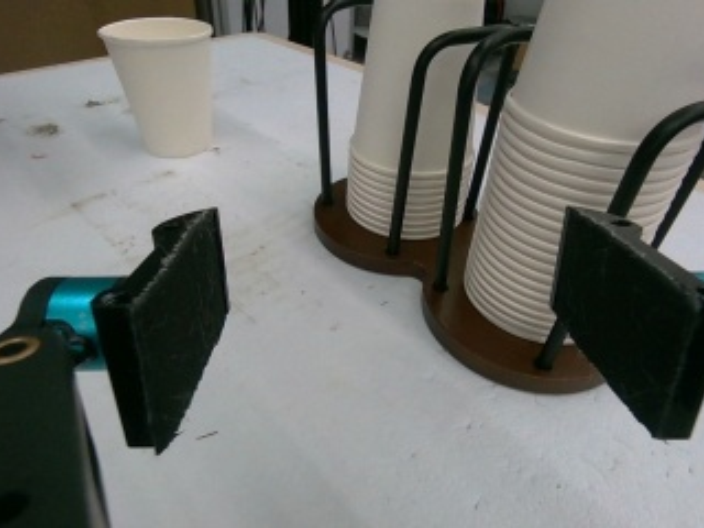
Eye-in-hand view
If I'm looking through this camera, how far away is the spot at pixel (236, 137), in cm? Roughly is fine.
Approximately 42 centimetres.
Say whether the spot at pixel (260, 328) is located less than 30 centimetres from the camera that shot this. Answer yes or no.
yes
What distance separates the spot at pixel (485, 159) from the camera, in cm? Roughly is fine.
It's 28 centimetres away.
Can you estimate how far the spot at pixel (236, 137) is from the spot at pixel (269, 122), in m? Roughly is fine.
roughly 0.04 metres
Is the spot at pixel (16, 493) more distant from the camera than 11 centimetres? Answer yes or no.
no
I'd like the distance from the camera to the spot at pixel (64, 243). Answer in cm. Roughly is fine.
Estimated at 29 centimetres.
